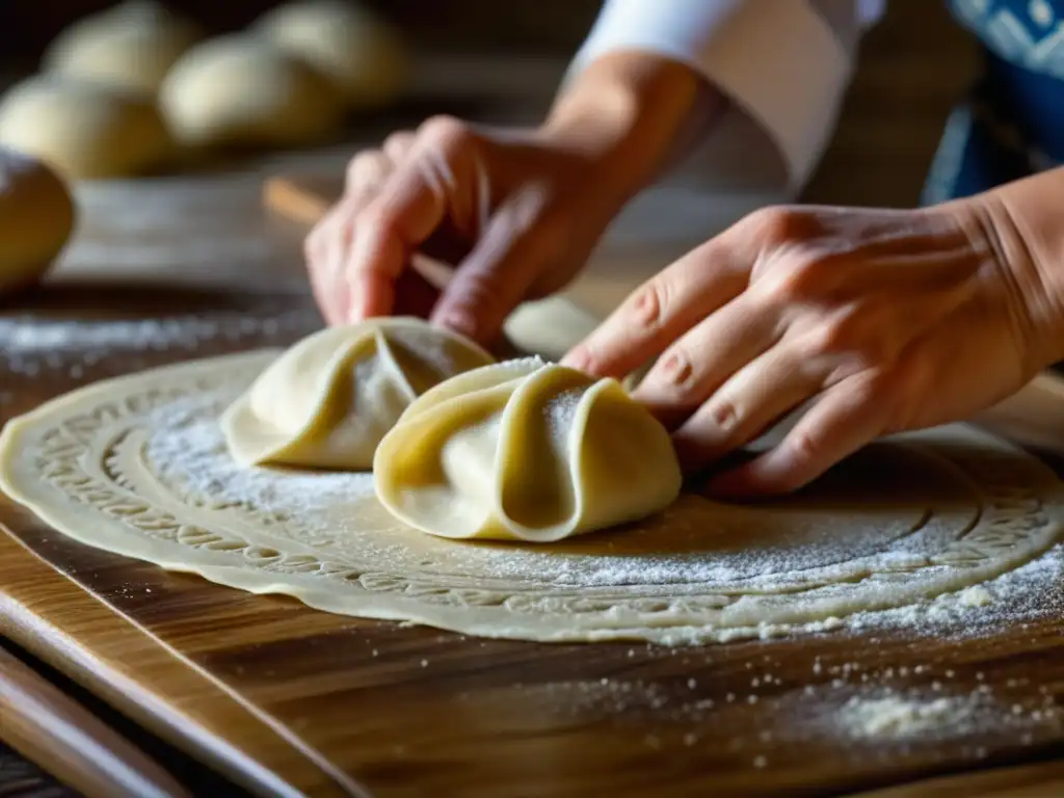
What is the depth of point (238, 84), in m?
1.45
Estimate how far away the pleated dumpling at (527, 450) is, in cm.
80.9
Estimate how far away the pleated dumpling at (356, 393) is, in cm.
86.3
